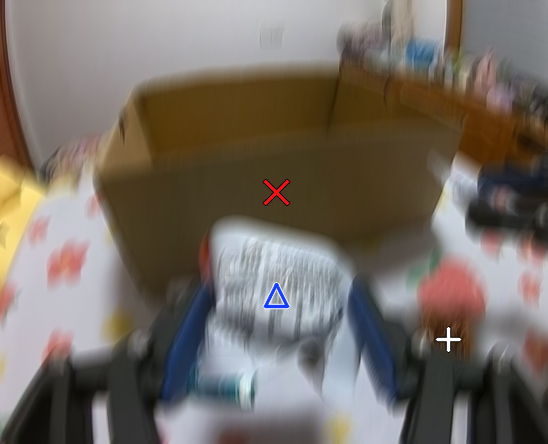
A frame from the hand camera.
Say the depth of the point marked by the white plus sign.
17.4 cm
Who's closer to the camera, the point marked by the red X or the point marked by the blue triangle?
the point marked by the blue triangle
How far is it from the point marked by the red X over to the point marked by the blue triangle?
10.0 cm
